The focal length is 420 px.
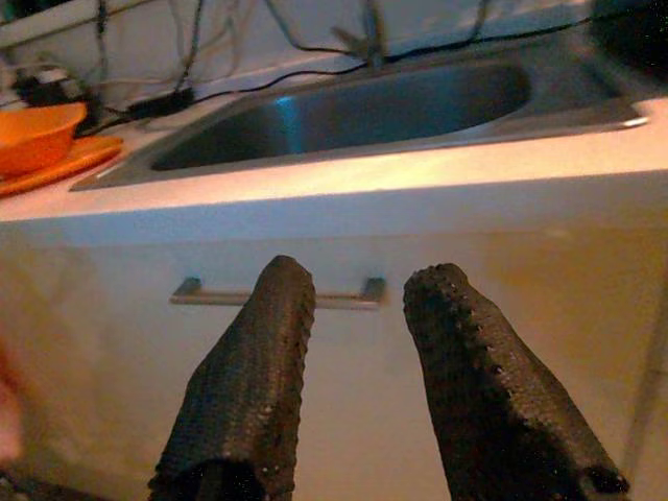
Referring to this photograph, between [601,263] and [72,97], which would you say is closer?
[601,263]

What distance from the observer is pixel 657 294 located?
0.784 ft

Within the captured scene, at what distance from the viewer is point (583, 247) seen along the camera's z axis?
0.768 ft

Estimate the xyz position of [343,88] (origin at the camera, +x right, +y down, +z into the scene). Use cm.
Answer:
(1.2, -23.4, 62.4)

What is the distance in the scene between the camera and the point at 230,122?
646mm

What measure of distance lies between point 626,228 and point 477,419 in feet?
0.678

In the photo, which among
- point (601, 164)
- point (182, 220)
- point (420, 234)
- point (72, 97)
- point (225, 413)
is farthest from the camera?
point (72, 97)

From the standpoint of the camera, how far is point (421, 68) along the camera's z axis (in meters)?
0.580

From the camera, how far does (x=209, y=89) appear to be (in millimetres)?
806

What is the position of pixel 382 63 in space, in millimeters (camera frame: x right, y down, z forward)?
(74, -291, 666)

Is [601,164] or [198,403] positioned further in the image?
[601,164]

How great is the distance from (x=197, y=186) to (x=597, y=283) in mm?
285

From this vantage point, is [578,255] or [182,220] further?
[182,220]

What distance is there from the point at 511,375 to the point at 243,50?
2.633 feet

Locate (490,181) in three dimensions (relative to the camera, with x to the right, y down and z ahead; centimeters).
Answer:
(8.5, -3.5, 22.9)

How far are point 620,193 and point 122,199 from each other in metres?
0.359

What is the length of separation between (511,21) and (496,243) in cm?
48.7

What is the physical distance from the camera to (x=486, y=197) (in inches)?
9.18

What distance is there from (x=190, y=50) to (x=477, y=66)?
0.533 metres

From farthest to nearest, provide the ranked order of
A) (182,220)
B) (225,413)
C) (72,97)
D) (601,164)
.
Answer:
1. (72,97)
2. (182,220)
3. (601,164)
4. (225,413)

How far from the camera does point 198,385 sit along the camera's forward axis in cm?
6.4

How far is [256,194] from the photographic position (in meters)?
0.286

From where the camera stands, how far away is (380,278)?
0.962 feet
